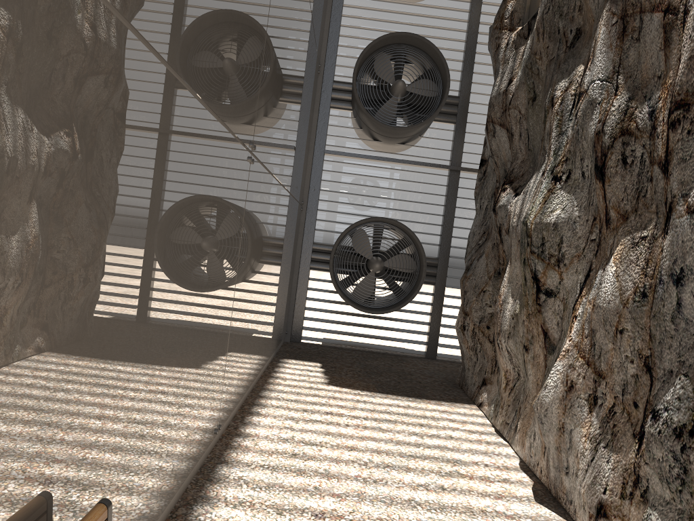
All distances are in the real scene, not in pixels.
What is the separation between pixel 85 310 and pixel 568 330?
4.15 metres

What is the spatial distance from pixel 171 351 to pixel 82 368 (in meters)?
1.16

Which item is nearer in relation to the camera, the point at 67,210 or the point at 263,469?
the point at 67,210

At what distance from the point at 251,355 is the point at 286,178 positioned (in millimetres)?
2463

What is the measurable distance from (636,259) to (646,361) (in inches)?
27.5

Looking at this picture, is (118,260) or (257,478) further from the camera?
(257,478)

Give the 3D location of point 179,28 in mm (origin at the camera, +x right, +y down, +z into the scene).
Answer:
(-767, -1062, 2758)

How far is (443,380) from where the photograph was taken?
9.34m

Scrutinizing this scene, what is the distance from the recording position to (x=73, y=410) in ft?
6.95

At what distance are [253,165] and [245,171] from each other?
33 cm

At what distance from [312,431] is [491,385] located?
2937 mm

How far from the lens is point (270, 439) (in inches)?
219

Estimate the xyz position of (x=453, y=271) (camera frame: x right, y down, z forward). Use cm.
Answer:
(202, 21, 1138)

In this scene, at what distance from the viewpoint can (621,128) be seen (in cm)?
451

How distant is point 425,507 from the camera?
176 inches

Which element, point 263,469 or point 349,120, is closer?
point 263,469

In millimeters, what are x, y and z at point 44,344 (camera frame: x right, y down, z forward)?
(-928, 259, 1843)

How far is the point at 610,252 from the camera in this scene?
4.53 meters

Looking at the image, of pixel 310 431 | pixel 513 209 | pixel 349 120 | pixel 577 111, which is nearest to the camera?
pixel 577 111

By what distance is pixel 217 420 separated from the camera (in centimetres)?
501

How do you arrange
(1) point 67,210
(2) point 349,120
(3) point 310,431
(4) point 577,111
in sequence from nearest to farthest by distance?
(1) point 67,210 → (4) point 577,111 → (3) point 310,431 → (2) point 349,120

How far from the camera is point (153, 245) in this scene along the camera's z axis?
2771 millimetres

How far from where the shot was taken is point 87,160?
1.98m
